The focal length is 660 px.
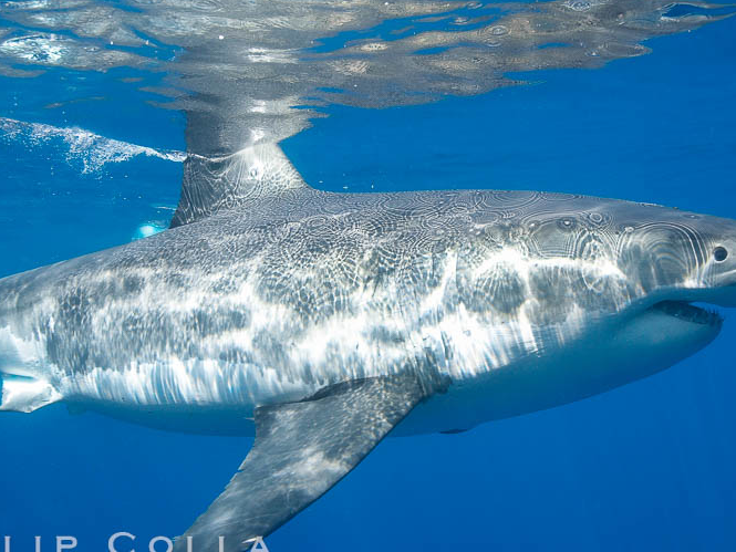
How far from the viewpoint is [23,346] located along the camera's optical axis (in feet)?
21.0

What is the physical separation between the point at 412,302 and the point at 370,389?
2.12ft

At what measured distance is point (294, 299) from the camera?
15.7ft

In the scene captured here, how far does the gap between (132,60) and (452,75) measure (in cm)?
638

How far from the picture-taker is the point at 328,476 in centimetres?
335

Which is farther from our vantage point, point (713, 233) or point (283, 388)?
point (283, 388)

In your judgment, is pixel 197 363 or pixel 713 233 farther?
pixel 197 363

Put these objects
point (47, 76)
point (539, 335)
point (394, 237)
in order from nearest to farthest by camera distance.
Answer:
point (539, 335)
point (394, 237)
point (47, 76)

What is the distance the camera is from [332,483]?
3.28 metres

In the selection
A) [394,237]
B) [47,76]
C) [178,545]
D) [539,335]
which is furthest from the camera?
[47,76]

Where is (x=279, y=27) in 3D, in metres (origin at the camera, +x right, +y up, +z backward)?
(-1.47, 4.17, -10.99)

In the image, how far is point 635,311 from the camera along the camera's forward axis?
12.4ft

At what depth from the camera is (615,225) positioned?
403 cm

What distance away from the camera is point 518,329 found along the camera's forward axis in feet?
13.2

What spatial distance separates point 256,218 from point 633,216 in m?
3.24

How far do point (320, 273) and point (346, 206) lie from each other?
975 mm

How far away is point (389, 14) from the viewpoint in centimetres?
1084

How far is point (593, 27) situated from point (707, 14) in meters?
2.08

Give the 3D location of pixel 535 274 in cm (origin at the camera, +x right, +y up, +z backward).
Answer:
(106, 1, -410)

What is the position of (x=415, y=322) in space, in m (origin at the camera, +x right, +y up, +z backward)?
(0.32, -0.30, -4.30)

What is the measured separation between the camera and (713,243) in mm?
3487

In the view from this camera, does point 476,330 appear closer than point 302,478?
No

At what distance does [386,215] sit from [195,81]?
31.4ft
